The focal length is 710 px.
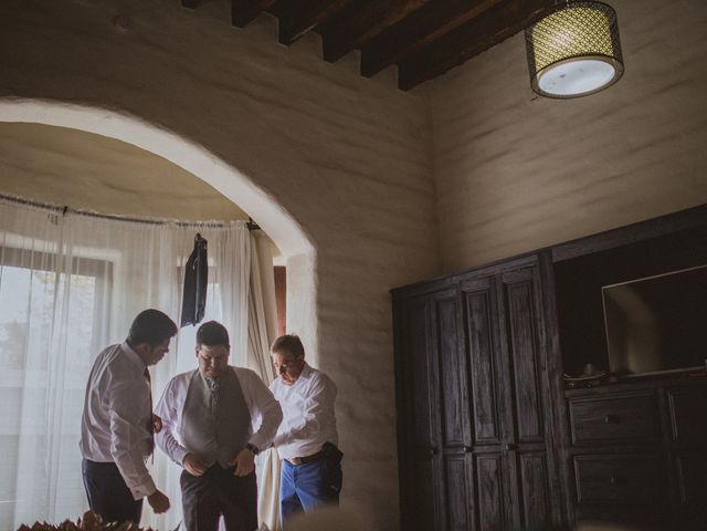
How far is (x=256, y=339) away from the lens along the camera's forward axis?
18.9ft

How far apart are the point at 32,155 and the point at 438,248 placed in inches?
129

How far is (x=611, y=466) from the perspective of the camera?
3965mm

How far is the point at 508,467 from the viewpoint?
4.54 meters

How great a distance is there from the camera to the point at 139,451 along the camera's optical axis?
345cm

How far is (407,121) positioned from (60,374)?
3473 mm

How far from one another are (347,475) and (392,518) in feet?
1.70

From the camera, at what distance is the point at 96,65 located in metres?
4.45

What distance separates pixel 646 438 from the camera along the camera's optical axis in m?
3.82

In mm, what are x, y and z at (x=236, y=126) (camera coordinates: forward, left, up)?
(5086, 834, 992)

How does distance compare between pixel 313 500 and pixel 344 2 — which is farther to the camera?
pixel 344 2

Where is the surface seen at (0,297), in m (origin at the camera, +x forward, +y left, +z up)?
(4.77, 2.37, -0.21)

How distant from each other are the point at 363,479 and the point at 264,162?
2.40 m

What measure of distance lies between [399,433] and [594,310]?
5.61 ft

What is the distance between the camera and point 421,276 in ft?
19.3

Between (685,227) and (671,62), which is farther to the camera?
(671,62)

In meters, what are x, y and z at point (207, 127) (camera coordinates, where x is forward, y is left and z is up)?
(4.90, 1.01, 0.95)

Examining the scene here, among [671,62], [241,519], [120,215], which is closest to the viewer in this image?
[241,519]

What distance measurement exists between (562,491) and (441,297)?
5.26 ft

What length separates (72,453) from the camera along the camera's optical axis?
4895 mm

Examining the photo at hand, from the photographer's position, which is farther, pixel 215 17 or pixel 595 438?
pixel 215 17

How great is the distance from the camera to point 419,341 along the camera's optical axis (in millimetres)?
5344

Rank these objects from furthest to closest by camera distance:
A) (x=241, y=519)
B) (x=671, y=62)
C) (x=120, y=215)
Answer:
(x=120, y=215) → (x=671, y=62) → (x=241, y=519)
